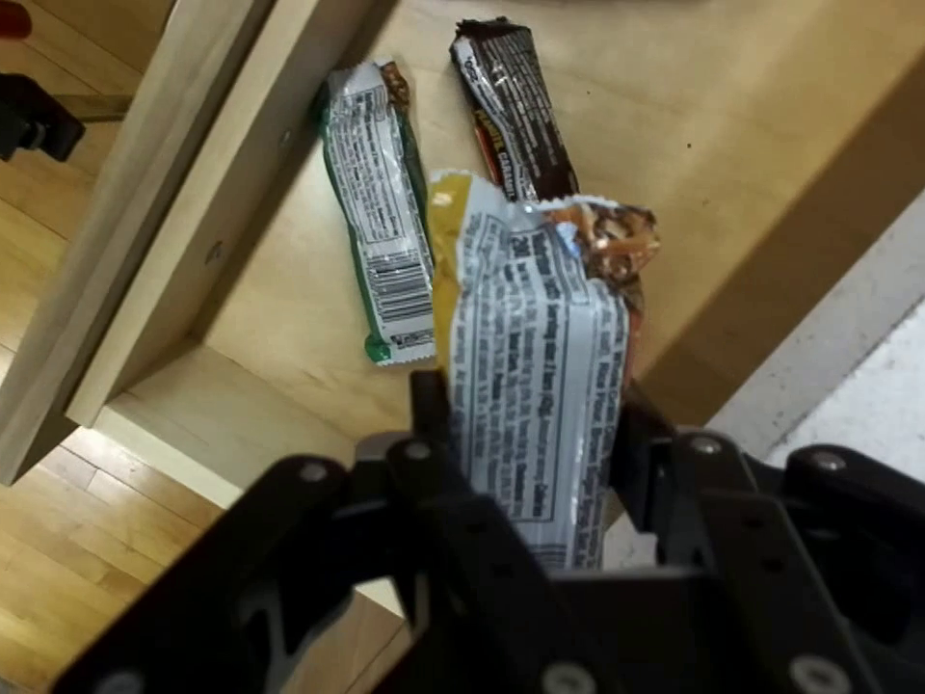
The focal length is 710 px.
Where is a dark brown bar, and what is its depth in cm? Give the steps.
Position in the image: (516, 107)
Edges: (473, 122), (549, 98)
Apparent size = √((549 − 473)² + (122 − 98)²) = 80 px
Real size ≈ 3.4 cm
Depth = focal length × real size ÷ apparent size = 710 × 3.4 ÷ 80 = 30.2 cm
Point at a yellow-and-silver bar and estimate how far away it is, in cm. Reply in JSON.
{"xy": [541, 327], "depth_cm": 14.3}
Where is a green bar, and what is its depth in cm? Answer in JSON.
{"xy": [381, 211], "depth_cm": 31.3}
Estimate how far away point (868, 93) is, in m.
0.298
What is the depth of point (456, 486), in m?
0.115
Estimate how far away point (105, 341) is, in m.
0.269
